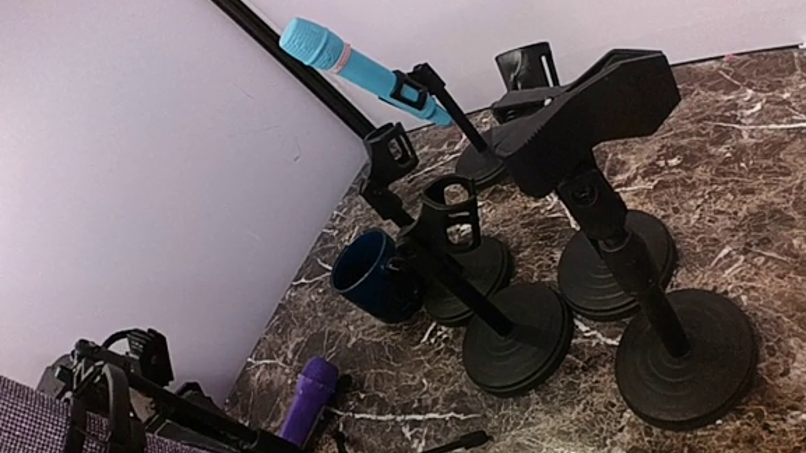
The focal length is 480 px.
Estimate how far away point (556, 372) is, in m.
0.388
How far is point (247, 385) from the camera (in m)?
0.748
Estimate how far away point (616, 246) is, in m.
0.227
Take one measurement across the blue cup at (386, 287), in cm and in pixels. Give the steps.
True size: about 11.6 cm
Endpoints: (346, 247), (412, 313)
Size in the image = sqrt((412 - 346)^2 + (313 - 247)^2) = 93 px
